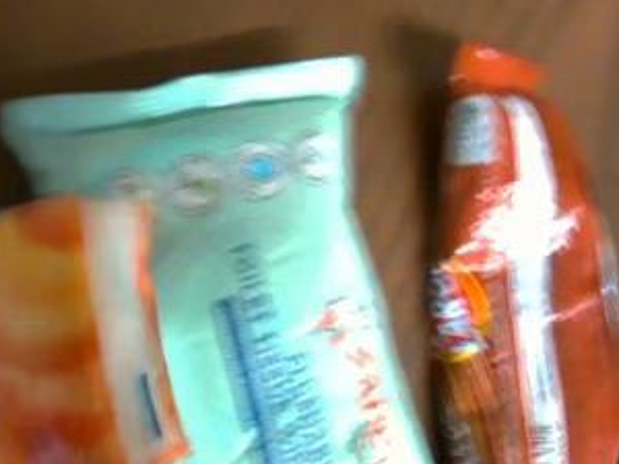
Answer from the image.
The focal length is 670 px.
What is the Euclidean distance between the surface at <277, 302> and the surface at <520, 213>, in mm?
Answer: 86 mm
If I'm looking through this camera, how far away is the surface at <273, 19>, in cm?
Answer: 20.6 cm
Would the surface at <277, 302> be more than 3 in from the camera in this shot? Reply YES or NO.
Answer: YES
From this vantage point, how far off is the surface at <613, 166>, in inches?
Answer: 10.1 in
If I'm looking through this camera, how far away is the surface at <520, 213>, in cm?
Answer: 20.0 cm
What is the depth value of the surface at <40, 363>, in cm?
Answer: 10.9 cm
